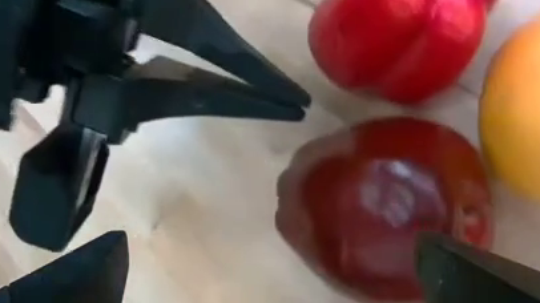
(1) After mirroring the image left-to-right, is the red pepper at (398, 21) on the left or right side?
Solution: left
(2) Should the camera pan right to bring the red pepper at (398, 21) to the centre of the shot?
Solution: yes
